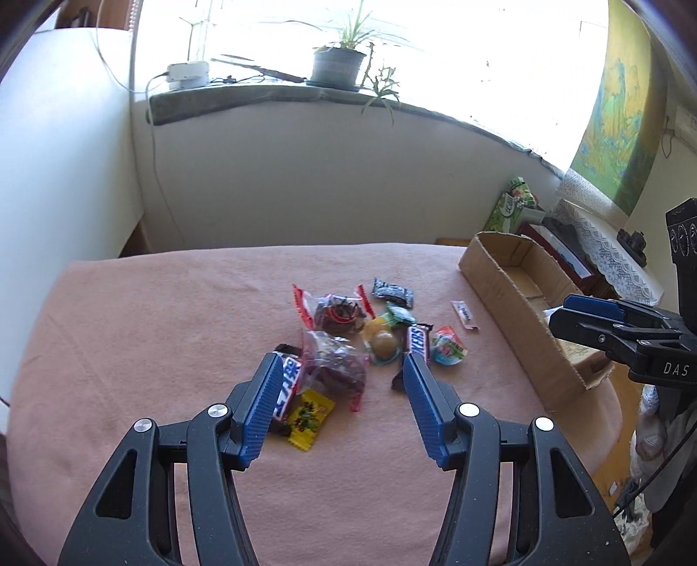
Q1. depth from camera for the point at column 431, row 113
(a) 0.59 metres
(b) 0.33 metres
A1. a

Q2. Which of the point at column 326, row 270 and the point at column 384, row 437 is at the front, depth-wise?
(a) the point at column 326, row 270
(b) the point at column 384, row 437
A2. b

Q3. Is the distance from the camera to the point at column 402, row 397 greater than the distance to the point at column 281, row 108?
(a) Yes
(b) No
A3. b

